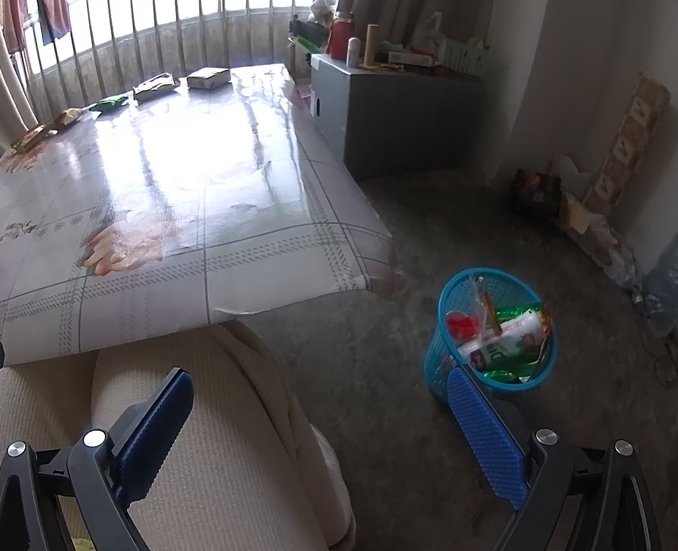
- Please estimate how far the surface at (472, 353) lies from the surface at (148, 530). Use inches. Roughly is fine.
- Roughly 21 in.
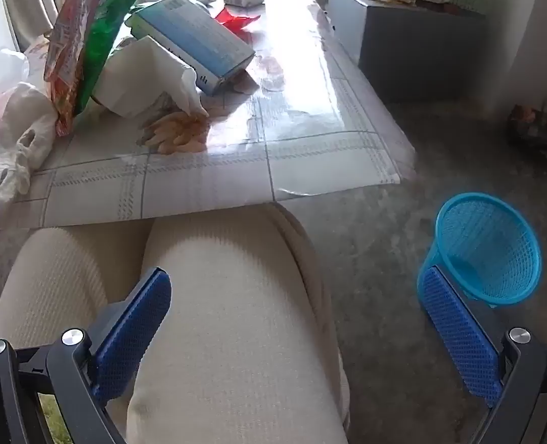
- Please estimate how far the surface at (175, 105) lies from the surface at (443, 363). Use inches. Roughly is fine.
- Roughly 27 in.
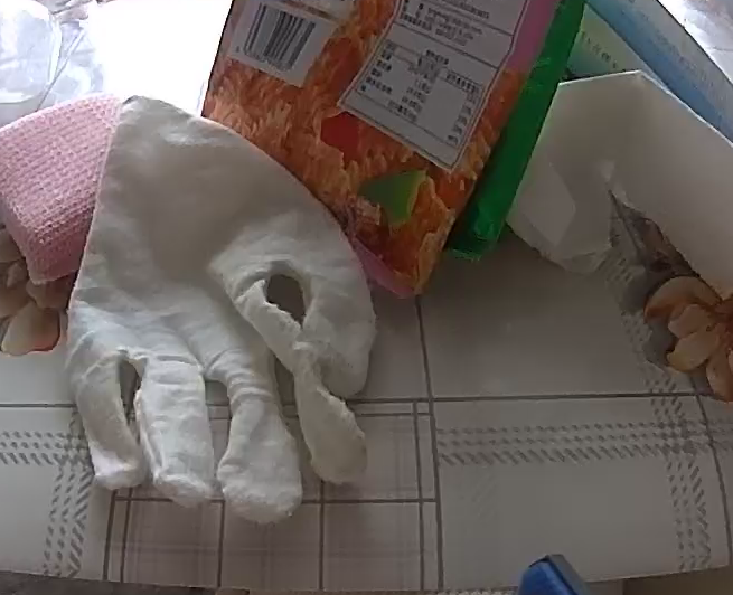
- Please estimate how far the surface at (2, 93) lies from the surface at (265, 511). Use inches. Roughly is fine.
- Roughly 13 in.
